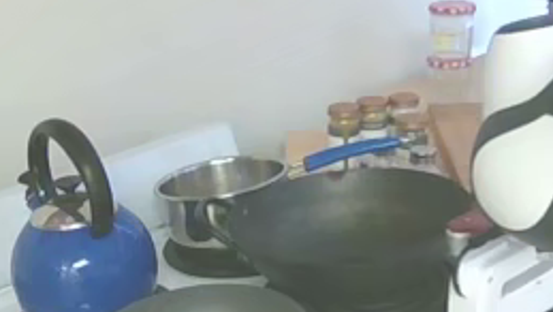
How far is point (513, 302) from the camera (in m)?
0.697
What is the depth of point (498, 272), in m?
0.675
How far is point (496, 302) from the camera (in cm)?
68.4
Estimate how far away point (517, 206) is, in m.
0.549
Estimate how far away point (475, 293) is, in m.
0.672
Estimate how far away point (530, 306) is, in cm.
71.2
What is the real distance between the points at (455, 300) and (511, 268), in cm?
5.2
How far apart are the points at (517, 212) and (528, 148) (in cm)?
4.5
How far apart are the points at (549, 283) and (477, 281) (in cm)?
9.2
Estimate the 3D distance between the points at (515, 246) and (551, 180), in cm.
17.1
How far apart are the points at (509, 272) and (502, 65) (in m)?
0.168
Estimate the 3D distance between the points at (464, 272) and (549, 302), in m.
0.107
